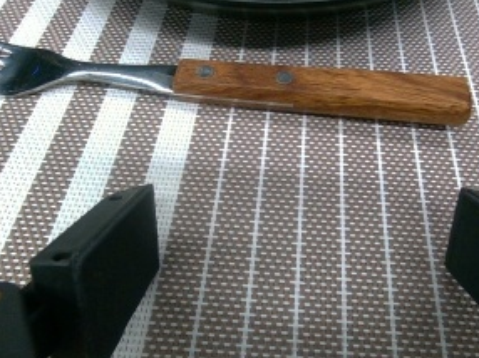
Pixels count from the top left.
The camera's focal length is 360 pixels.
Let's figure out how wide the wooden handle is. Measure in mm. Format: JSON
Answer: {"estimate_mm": 15}
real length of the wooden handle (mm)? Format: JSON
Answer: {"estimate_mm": 96}
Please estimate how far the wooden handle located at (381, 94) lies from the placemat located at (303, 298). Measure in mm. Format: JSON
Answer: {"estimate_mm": 69}
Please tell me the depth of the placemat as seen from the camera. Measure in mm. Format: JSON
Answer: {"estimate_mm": 98}
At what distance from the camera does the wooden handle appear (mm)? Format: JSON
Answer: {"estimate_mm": 117}
